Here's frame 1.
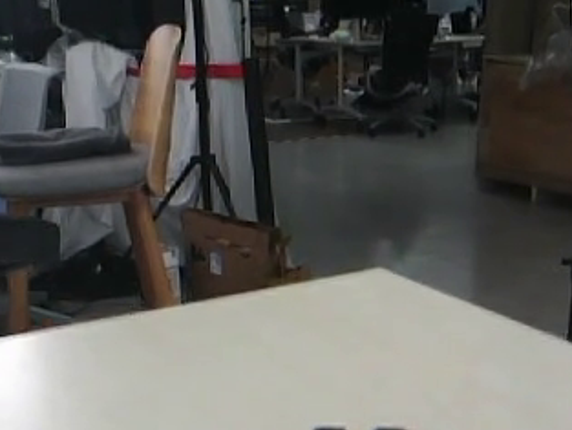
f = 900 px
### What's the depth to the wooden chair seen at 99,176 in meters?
I'd estimate 2.0 m.

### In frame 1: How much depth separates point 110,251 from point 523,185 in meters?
I'd say 1.3 m.

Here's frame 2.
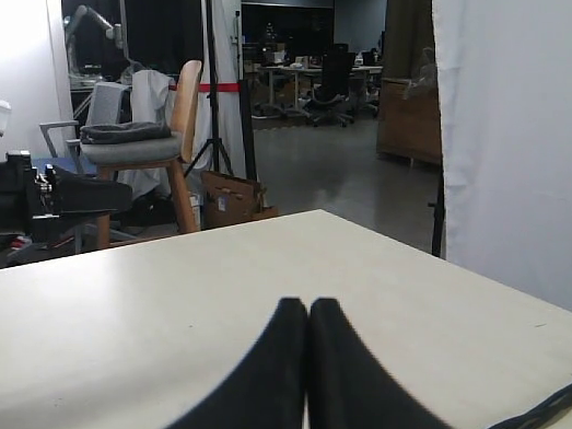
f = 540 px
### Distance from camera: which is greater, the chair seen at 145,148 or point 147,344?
I think the chair seen at 145,148.

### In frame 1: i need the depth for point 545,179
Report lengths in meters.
Point 545,179 sits about 4.6 m away.

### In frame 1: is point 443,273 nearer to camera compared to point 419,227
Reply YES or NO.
YES

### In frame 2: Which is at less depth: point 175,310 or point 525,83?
Point 175,310.

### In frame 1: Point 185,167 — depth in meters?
3.3 m.

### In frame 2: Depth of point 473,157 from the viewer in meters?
It's 1.2 m away.

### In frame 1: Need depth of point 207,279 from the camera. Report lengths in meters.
Roughly 3.2 m from the viewpoint.

